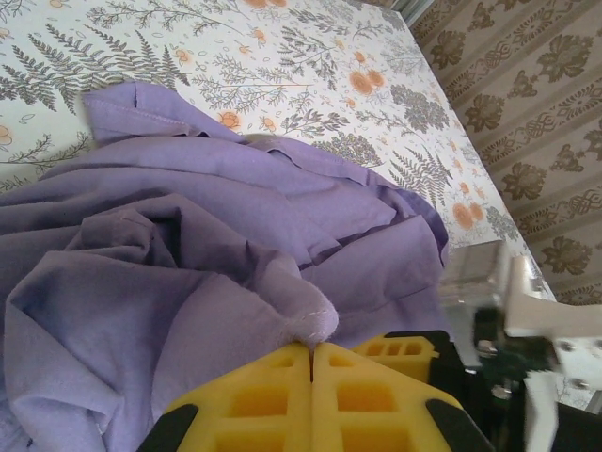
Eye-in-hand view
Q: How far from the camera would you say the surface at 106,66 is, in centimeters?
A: 31.7
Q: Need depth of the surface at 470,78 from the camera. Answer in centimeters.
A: 66.0
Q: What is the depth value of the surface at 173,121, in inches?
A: 12.2
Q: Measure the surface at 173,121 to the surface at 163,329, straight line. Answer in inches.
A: 7.6
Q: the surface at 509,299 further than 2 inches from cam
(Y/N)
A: Y.
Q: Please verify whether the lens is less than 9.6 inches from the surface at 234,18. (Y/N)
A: N.
